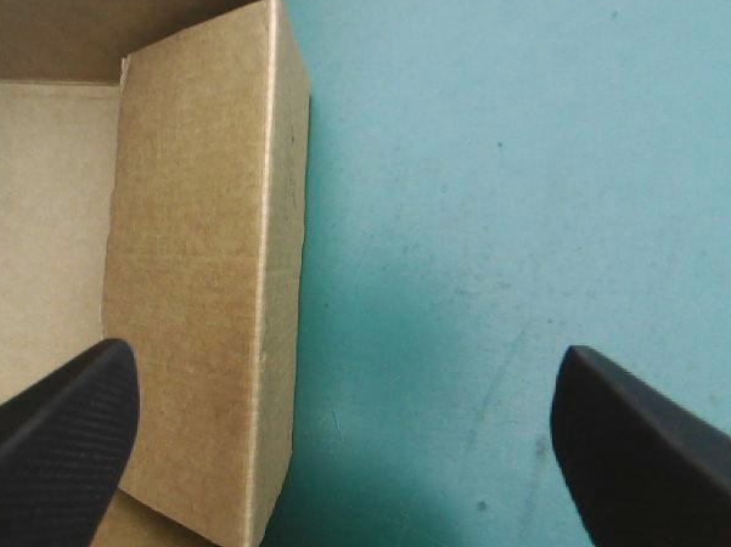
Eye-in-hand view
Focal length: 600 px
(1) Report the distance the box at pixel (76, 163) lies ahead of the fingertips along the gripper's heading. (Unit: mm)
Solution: Depth-wise, along the approach, the box at pixel (76, 163) lies in front of the fingers by 196 millimeters.
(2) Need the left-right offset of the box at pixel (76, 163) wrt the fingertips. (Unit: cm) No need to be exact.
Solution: The lateral shift required before the jaws line up with the box at pixel (76, 163) is 14 centimeters left.
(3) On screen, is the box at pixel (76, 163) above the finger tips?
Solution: Yes.
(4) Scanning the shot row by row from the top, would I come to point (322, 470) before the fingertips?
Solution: No.
